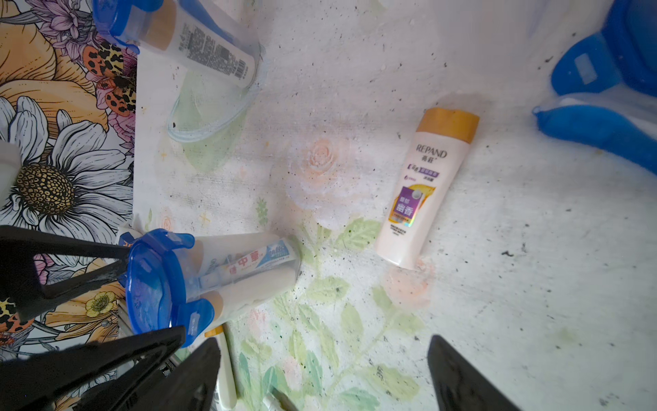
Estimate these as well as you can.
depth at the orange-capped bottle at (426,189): 17.7 centimetres
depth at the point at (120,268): 19.8 centimetres
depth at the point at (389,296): 22.2 centimetres
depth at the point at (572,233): 15.4 centimetres
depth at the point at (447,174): 17.2 centimetres
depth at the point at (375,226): 22.8 centimetres
